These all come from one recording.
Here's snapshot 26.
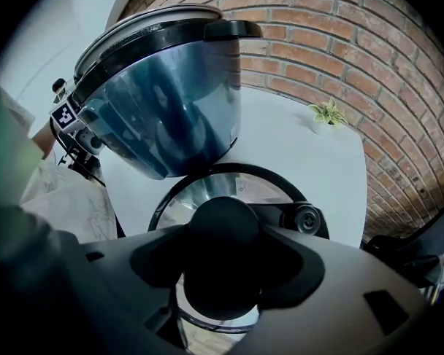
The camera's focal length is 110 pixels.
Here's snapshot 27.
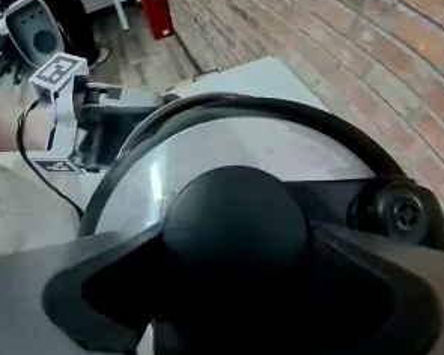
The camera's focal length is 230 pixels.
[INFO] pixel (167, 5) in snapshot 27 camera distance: 1500 mm
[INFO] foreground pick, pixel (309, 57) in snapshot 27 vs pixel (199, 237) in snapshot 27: pixel (199, 237) in snapshot 27
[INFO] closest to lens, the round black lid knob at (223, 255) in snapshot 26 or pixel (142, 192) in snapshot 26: the round black lid knob at (223, 255) in snapshot 26
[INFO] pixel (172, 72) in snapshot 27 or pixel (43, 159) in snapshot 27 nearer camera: pixel (43, 159) in snapshot 27
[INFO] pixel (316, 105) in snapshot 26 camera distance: 256 mm
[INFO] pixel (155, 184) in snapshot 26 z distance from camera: 203 mm
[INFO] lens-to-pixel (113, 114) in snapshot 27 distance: 273 mm
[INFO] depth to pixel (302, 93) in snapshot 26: 260 mm
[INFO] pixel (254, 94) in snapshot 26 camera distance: 328 mm
